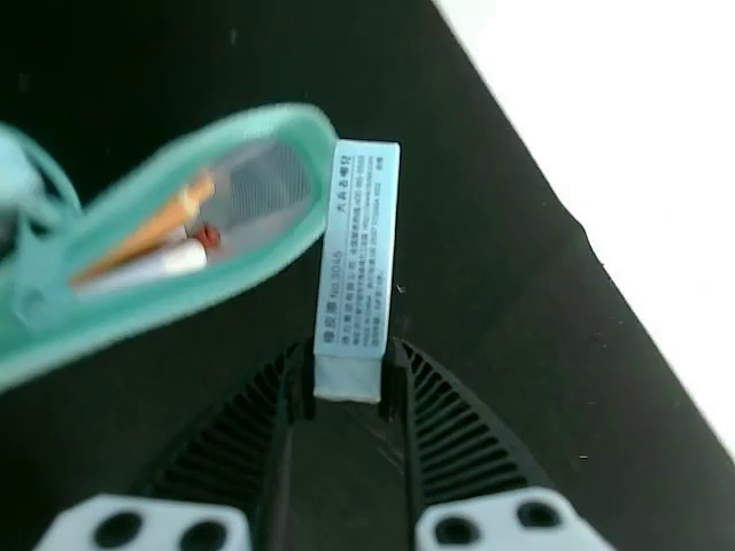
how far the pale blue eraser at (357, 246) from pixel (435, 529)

about 7.5cm

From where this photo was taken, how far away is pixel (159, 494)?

about 8.1cm

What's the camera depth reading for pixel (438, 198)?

about 44.0cm

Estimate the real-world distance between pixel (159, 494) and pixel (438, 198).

about 38.2cm

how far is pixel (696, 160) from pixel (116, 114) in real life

about 44.4cm

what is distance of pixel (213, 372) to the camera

about 34.7cm

